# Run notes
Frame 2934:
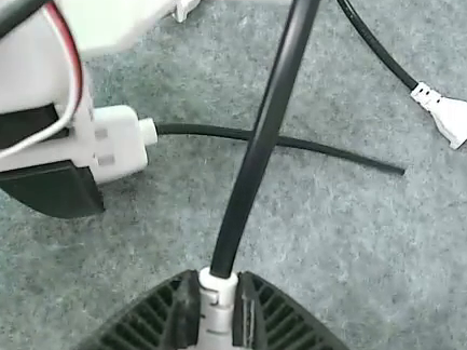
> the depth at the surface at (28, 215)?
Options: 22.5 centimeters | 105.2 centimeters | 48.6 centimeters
22.5 centimeters
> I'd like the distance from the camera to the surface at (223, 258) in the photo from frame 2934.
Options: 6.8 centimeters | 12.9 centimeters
12.9 centimeters
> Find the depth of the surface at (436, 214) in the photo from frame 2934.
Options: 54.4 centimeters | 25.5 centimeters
25.5 centimeters
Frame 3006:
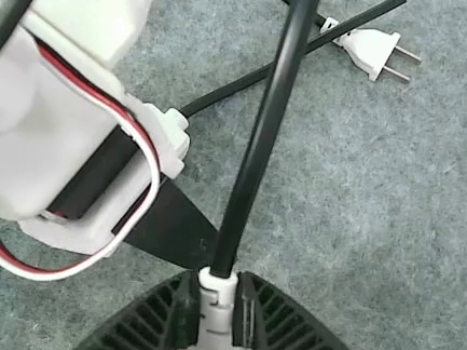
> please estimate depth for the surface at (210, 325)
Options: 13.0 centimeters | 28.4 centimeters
13.0 centimeters
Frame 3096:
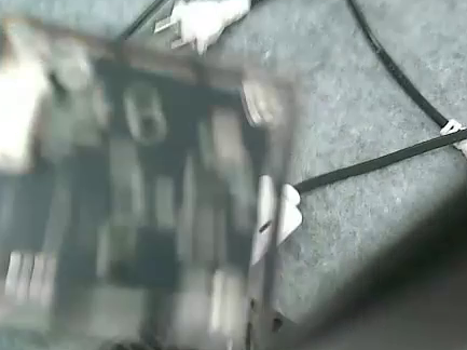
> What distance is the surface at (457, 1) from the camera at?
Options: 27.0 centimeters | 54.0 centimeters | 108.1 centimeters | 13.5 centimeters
27.0 centimeters
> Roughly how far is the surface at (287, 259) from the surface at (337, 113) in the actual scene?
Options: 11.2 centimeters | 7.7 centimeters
7.7 centimeters
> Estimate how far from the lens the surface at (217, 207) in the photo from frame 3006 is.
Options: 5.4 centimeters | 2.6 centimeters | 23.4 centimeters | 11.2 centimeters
23.4 centimeters
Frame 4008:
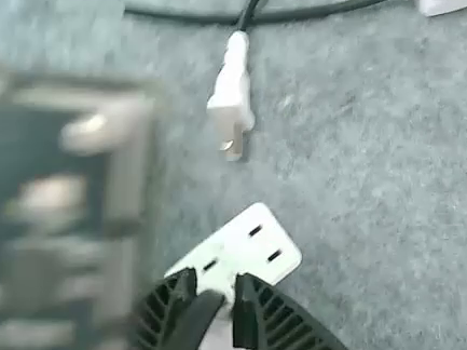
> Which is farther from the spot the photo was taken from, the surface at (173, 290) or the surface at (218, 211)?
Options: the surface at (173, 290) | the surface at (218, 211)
the surface at (218, 211)
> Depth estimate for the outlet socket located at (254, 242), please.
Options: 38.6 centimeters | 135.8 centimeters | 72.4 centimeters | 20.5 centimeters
20.5 centimeters
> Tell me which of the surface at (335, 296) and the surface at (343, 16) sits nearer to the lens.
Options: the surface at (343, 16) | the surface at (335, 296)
the surface at (335, 296)
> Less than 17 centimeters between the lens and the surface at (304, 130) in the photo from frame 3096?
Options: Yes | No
No
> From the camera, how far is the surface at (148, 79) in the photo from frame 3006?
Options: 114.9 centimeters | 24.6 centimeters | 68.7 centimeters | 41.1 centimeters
24.6 centimeters
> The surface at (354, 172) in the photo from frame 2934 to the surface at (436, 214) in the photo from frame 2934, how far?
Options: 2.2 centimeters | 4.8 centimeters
4.8 centimeters
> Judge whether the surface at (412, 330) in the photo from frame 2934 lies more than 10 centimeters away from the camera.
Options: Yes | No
Yes
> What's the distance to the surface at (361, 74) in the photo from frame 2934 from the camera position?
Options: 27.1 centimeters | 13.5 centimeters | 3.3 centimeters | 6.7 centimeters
27.1 centimeters
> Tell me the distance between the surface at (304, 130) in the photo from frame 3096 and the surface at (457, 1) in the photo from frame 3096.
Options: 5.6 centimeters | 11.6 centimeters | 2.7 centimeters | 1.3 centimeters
11.6 centimeters
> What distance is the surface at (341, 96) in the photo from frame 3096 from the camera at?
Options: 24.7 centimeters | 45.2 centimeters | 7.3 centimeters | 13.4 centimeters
24.7 centimeters
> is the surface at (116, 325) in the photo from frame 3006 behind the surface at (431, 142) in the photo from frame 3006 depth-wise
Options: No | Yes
No
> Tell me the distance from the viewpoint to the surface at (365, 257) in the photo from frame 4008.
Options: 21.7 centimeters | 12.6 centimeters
21.7 centimeters
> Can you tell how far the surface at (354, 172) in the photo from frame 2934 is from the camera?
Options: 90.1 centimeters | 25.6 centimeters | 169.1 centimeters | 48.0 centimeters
25.6 centimeters
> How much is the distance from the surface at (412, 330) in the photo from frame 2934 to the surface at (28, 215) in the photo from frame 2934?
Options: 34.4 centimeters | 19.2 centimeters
19.2 centimeters
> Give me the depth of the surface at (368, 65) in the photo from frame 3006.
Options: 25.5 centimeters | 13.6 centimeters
25.5 centimeters
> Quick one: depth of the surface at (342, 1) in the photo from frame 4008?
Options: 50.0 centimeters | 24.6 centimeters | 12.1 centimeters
24.6 centimeters
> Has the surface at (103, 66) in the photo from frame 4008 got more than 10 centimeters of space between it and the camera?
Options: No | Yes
Yes
